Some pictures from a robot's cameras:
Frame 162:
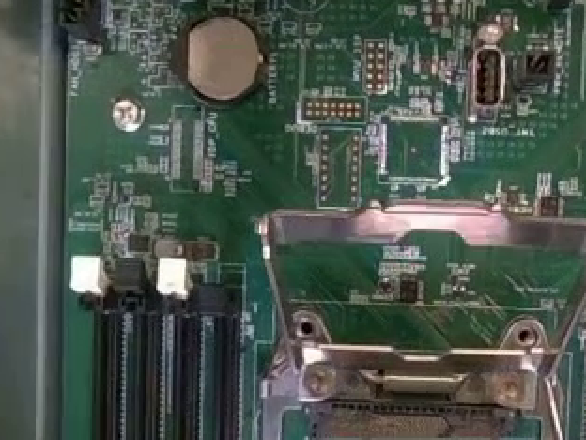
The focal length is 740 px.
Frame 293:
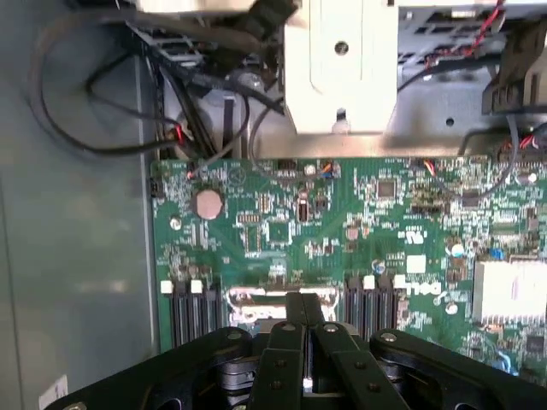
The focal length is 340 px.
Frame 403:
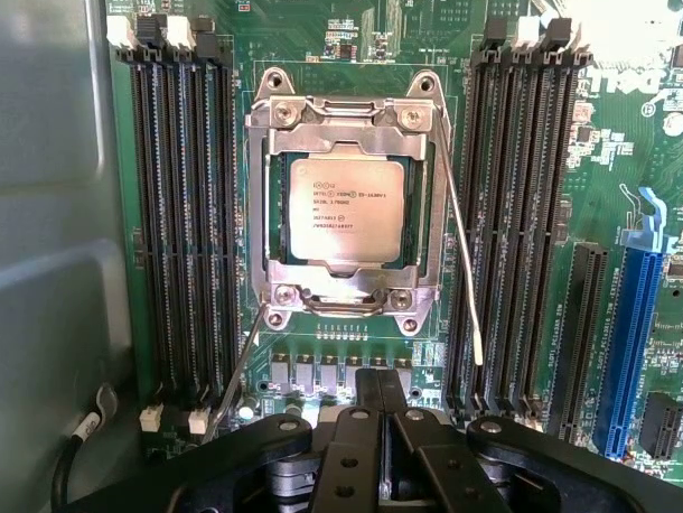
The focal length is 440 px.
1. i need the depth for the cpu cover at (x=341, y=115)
0.16 metres
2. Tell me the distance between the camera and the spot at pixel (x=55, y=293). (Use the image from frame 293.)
0.14 metres
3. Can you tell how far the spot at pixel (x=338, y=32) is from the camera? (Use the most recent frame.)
0.16 metres
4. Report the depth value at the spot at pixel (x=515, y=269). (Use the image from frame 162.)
0.18 metres
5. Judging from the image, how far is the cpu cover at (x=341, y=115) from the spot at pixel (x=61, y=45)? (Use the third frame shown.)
0.09 metres
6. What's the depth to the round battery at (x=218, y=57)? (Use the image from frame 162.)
0.19 metres
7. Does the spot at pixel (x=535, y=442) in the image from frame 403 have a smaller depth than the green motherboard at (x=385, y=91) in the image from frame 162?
Yes
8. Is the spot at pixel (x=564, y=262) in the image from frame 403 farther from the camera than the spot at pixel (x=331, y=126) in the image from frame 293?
Yes
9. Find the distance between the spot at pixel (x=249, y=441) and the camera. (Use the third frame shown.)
0.10 metres
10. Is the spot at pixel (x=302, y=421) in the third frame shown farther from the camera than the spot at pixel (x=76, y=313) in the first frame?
No
